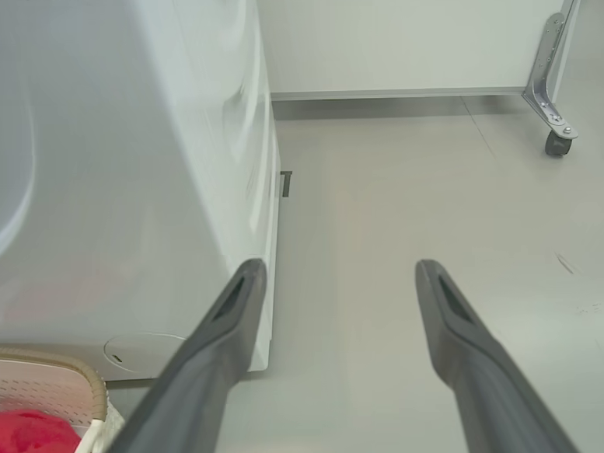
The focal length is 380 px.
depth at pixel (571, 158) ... 73.3 cm.
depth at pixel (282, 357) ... 47.8 cm.
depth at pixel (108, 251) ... 28.5 cm.
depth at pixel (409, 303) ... 52.1 cm.
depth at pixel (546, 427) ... 6.0 cm.
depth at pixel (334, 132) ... 84.3 cm.
